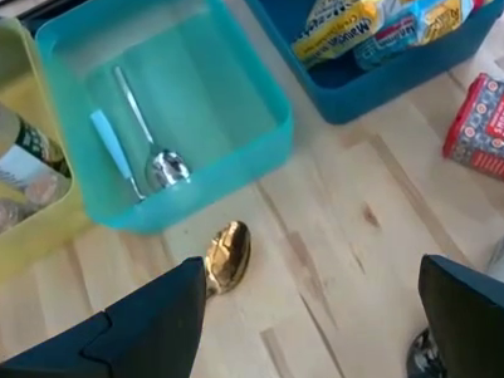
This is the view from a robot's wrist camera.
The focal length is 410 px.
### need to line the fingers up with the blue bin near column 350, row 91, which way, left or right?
right

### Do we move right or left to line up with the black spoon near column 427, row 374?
right

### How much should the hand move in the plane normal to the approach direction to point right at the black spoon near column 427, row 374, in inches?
right: 3.6 inches / down: 6.2 inches

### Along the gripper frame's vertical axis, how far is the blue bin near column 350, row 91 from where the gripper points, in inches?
up: 1.1 inches

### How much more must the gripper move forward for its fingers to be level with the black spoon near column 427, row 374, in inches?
about 5.3 inches

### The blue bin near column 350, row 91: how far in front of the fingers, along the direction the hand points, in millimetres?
about 254 millimetres

